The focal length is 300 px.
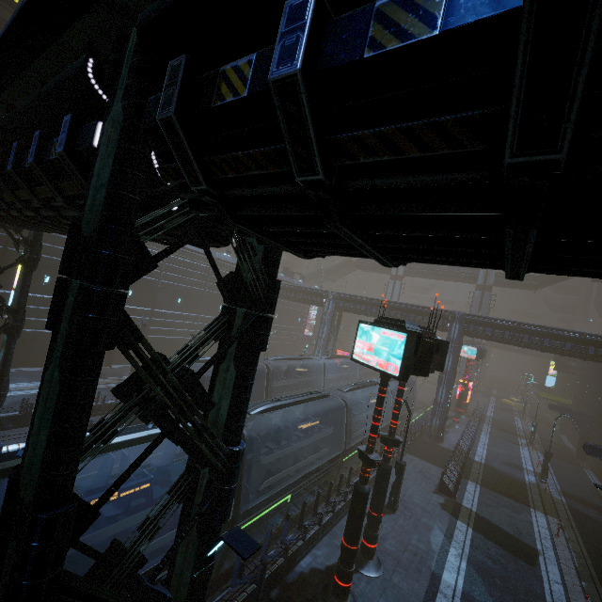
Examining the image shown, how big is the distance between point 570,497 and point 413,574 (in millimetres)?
18838

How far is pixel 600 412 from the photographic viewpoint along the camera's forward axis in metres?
29.8

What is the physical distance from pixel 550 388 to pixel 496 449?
3875 centimetres

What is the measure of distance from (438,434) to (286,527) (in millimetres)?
20730

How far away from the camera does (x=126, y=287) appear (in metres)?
3.28

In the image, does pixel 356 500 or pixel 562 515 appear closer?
pixel 356 500

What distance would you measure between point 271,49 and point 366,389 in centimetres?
2496

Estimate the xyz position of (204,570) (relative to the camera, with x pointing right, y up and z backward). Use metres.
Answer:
(-1.56, -4.36, -4.88)

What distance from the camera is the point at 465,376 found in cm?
3428

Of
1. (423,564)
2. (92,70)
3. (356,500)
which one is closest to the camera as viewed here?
(92,70)

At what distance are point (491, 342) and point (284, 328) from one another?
4937cm

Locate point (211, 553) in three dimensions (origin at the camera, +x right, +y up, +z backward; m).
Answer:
(-1.42, -4.00, -4.77)

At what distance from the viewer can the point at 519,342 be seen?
83.3 ft

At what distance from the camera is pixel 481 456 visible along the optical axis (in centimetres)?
2642

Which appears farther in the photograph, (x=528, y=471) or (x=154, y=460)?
(x=528, y=471)

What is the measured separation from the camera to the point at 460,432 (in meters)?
32.4

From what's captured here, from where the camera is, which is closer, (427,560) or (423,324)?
(427,560)

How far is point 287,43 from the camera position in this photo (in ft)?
6.12

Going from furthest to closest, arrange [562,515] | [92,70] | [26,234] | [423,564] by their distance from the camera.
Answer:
[26,234] > [562,515] > [423,564] > [92,70]

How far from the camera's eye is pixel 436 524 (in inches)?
607

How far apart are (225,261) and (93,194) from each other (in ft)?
121

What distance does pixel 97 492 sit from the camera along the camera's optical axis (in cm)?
820

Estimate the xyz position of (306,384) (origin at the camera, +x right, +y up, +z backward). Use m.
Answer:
(0.50, -7.99, -28.88)
